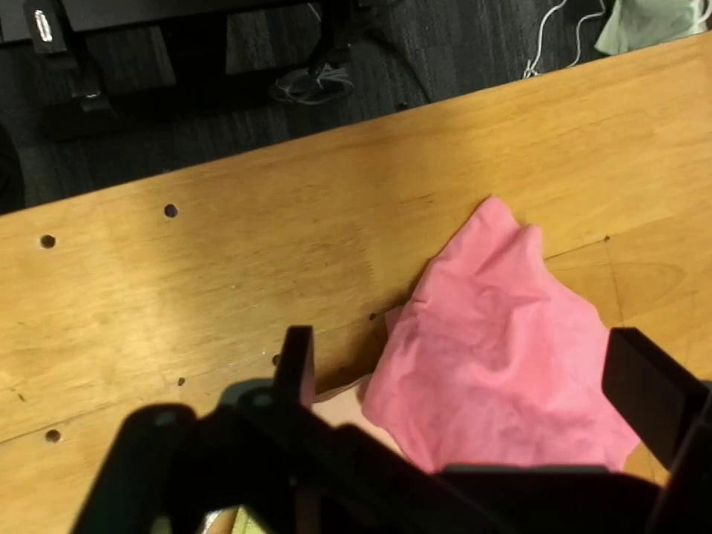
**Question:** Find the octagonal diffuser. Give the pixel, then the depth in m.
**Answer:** The camera can't see the octagonal diffuser from here.

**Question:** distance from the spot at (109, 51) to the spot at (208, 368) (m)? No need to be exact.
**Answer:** roughly 1.05 m

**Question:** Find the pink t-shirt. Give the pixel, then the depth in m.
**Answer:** (498, 348), 0.43 m

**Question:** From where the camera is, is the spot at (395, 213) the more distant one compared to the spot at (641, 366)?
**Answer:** yes

